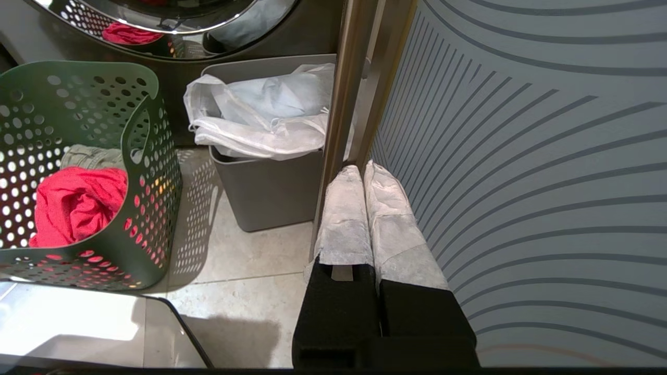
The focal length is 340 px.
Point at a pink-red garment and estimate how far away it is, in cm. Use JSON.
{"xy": [121, 34], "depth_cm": 63.2}
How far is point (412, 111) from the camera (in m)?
0.345
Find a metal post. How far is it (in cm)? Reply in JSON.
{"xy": [346, 102], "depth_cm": 31.0}
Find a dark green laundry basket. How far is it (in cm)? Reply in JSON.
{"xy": [73, 102], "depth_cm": 68.0}
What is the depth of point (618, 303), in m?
0.167
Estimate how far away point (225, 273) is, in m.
0.737
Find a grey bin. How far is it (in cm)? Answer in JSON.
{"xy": [272, 186], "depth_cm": 64.5}
